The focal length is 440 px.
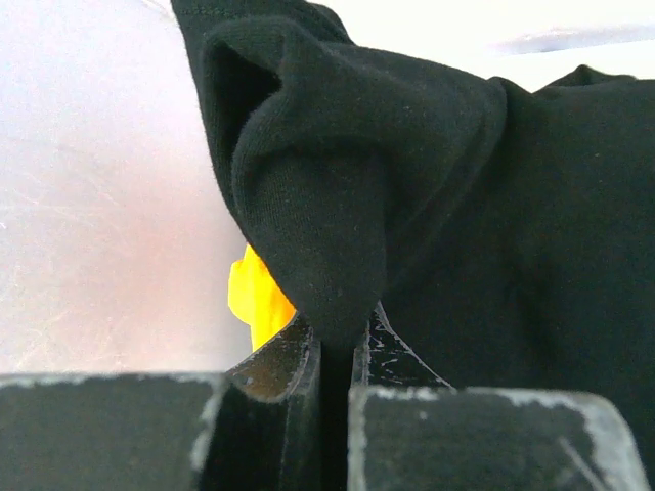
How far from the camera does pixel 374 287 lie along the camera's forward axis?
0.344 ft

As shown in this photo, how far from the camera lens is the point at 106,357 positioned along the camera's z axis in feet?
1.02

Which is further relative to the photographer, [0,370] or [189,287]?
[189,287]

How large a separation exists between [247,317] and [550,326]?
0.16 metres

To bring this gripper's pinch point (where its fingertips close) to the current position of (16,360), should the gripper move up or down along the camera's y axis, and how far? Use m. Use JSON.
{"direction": "down", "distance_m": 0.047}

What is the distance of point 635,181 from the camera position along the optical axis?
0.20 m

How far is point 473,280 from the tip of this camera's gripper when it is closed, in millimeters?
86

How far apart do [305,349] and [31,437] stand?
0.208 feet

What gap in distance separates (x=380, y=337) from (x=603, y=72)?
270mm

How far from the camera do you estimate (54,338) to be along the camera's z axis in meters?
0.28

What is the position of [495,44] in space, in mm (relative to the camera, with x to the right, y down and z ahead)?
(119, -141, 300)

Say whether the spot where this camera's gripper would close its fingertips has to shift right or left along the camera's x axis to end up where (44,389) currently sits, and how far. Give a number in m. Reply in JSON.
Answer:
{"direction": "left", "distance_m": 0.029}

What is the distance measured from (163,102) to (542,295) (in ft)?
0.96

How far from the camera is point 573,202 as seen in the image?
206 millimetres

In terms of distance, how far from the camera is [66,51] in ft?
0.91

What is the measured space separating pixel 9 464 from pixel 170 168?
0.34 metres

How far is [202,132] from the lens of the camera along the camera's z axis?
371 millimetres

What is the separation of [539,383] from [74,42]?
1.076 feet

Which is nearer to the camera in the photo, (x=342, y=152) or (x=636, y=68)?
(x=342, y=152)

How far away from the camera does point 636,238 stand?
0.642ft

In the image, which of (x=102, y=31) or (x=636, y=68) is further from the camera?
(x=102, y=31)

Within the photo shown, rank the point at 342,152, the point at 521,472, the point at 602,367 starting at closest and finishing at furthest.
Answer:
the point at 521,472 < the point at 342,152 < the point at 602,367

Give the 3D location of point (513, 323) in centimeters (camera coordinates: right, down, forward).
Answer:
(9.1, 3.8, 20.7)

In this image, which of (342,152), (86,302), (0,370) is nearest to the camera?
(342,152)

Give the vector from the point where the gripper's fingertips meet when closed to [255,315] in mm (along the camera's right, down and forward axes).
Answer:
(-45, 19, 88)

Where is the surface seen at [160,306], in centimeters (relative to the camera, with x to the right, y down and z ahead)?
(-12.5, 4.6, 34.5)

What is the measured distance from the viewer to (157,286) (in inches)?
13.46
